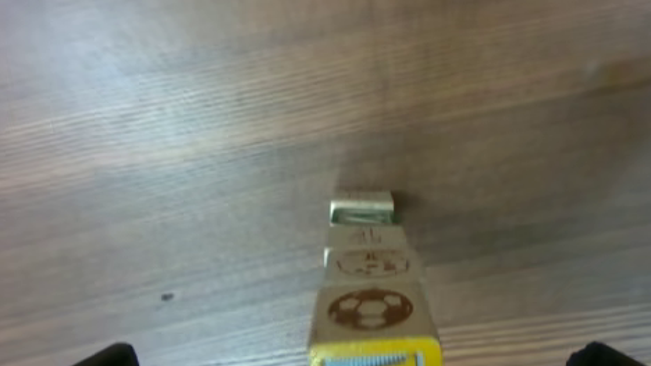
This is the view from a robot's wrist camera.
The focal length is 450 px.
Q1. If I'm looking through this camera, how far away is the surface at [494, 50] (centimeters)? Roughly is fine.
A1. roughly 22 centimeters

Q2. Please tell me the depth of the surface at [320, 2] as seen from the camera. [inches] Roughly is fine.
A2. roughly 9 inches

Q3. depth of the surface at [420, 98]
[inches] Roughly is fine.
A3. roughly 9 inches

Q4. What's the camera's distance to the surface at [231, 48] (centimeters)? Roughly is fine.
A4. roughly 24 centimeters

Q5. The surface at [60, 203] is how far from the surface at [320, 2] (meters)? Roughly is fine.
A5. roughly 0.18 meters

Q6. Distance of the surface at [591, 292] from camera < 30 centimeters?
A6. yes

